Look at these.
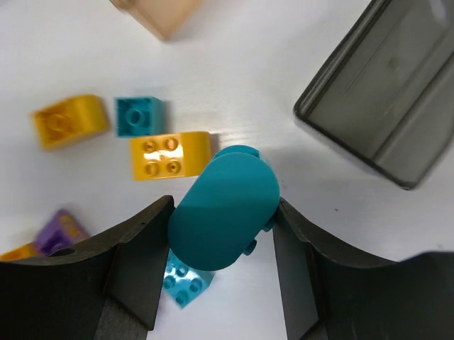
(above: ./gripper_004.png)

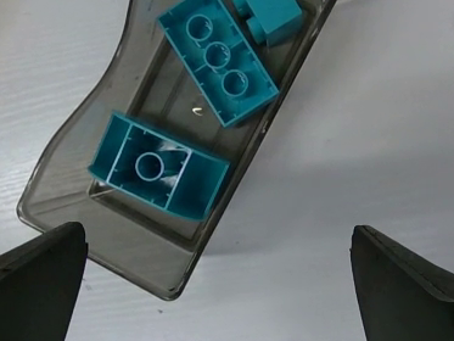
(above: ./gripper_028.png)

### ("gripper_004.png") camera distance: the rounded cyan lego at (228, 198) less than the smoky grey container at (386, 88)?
yes

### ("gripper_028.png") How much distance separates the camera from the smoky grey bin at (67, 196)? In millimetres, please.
approximately 237 mm

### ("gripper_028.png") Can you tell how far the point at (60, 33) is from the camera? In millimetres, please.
approximately 264 mm

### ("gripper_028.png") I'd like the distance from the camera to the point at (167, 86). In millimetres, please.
approximately 258 mm

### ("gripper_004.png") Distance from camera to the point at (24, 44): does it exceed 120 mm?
yes

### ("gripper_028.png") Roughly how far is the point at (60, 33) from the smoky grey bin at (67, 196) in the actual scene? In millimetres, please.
approximately 93 mm

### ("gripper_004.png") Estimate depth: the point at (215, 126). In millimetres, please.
approximately 227 mm

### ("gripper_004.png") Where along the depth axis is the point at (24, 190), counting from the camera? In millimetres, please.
approximately 257 mm

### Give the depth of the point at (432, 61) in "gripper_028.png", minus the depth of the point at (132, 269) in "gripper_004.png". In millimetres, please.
154 mm

